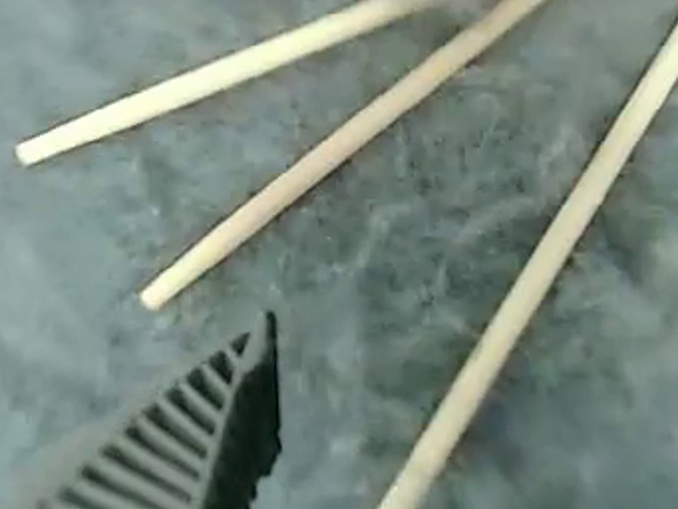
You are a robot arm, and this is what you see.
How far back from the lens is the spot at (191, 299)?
It's roughly 17.1 cm from the lens.
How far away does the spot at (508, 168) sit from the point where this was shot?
Somewhere near 16.7 cm.
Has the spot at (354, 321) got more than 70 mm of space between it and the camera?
Yes.
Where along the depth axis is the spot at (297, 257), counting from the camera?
Estimated at 17.0 cm.
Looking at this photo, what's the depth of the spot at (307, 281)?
Roughly 16.9 cm.
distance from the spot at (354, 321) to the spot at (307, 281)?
That's roughly 1.2 cm.
